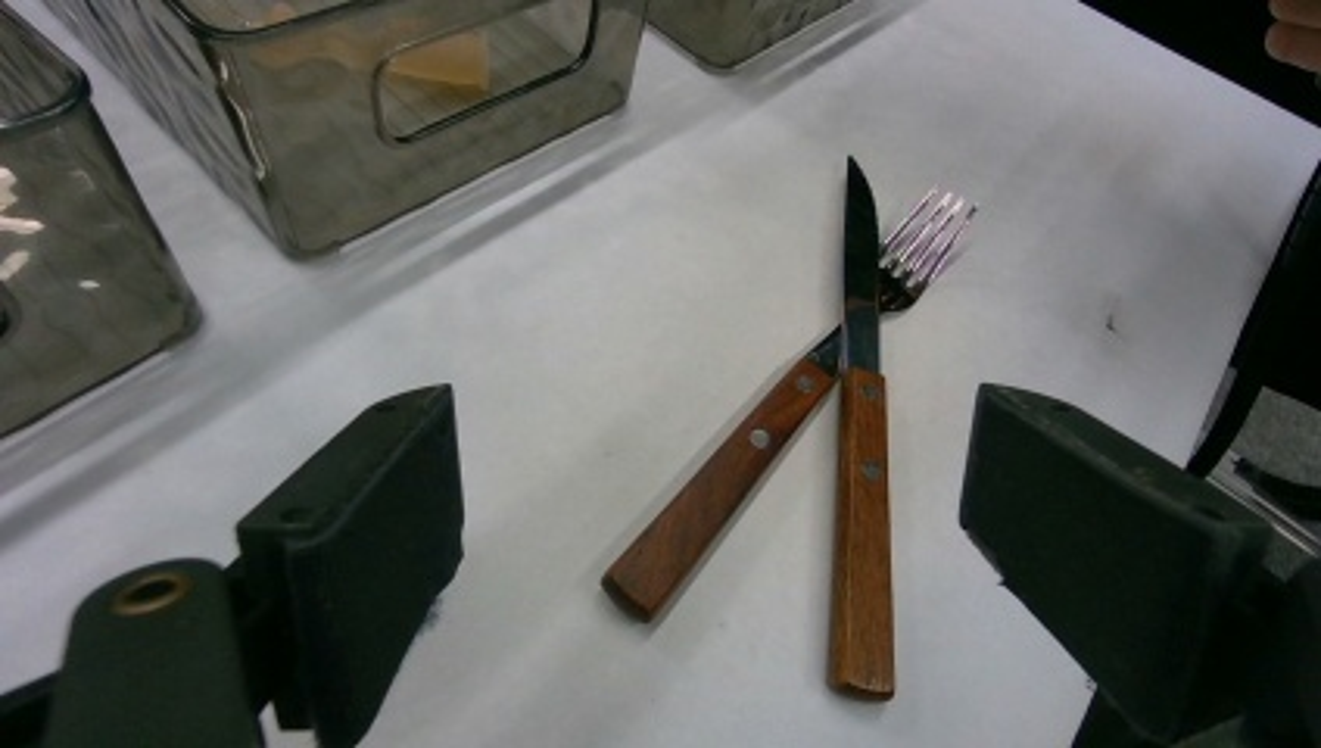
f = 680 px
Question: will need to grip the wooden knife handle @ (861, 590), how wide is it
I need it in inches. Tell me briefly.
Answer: I'd say 0.6 inches.

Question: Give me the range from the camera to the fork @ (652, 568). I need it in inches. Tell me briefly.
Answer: Maybe 6.8 inches.

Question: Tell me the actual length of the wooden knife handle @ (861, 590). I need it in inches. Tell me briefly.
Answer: I make the wooden knife handle @ (861, 590) about 3.8 inches.

